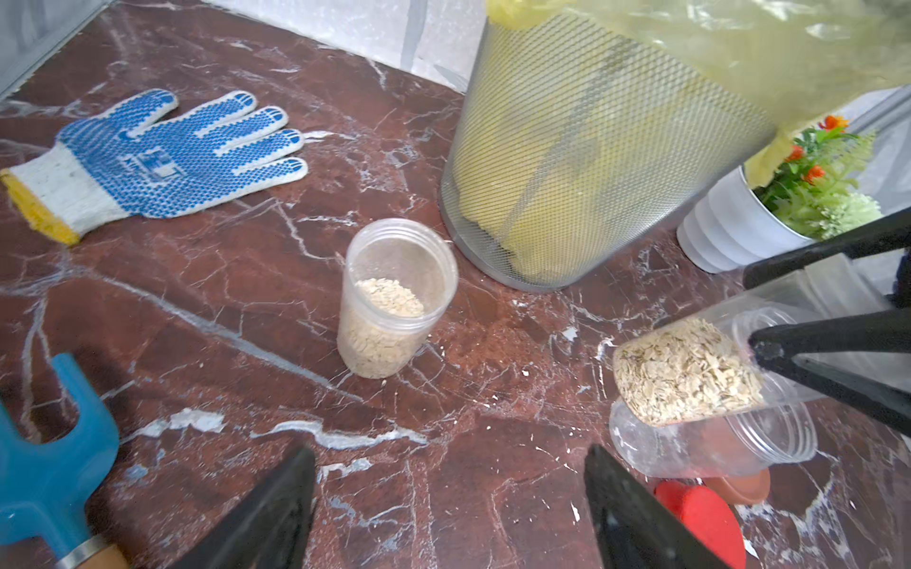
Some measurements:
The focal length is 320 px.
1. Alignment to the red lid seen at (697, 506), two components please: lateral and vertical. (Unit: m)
right by 0.213; down by 0.200
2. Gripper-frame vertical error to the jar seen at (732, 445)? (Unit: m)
down by 0.104
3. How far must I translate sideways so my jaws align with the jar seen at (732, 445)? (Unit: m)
right by 0.192
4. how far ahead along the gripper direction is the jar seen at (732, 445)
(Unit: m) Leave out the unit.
0.086
